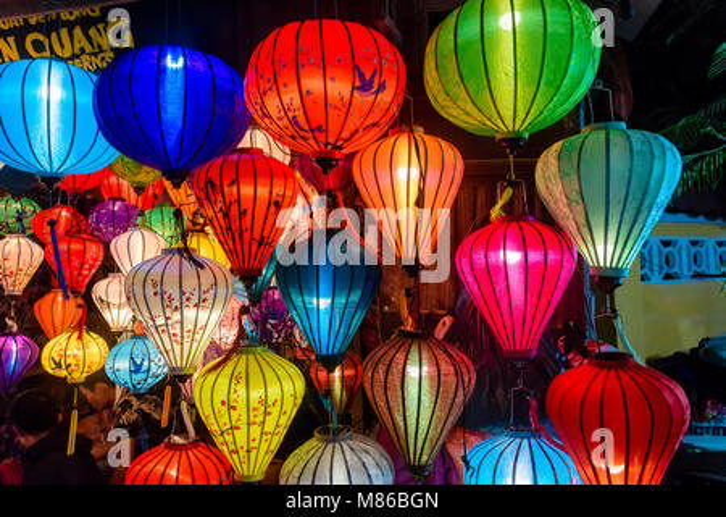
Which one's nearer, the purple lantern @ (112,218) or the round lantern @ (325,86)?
the round lantern

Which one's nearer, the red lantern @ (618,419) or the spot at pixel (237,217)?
the red lantern @ (618,419)

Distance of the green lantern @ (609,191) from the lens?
1.25 m

